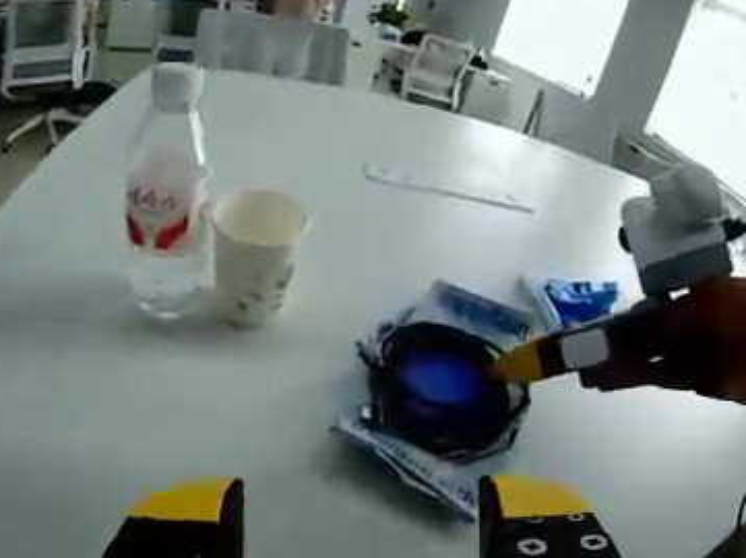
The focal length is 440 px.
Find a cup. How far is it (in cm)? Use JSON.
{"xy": [259, 226], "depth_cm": 30.5}
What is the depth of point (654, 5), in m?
2.105
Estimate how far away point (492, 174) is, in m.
0.770
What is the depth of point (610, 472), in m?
0.278
